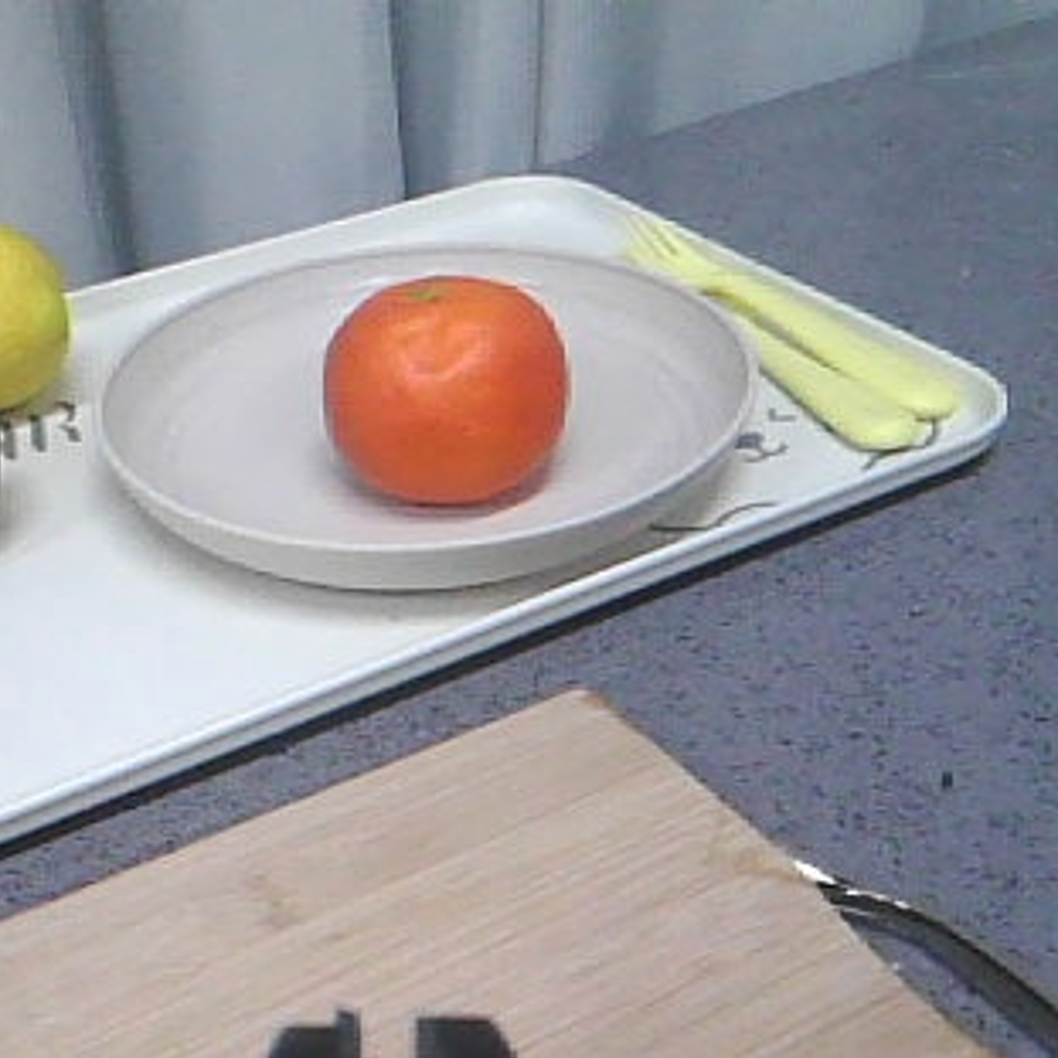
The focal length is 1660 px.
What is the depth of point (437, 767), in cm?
37.8
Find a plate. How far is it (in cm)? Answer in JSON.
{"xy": [212, 406], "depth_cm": 55.0}
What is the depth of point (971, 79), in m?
0.769
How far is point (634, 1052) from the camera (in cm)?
30.9
